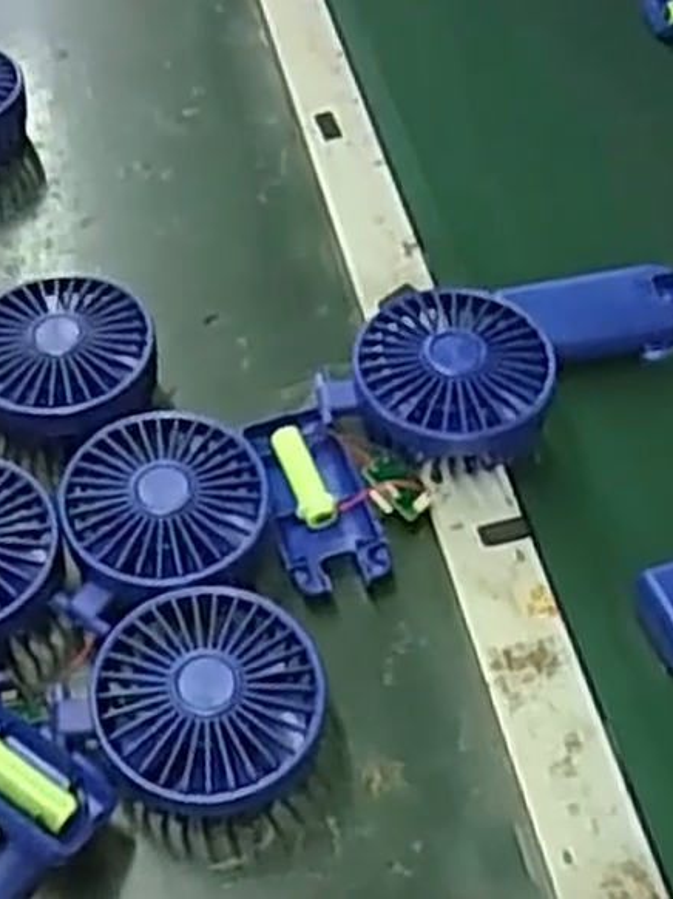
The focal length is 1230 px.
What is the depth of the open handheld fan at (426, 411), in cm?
56.1
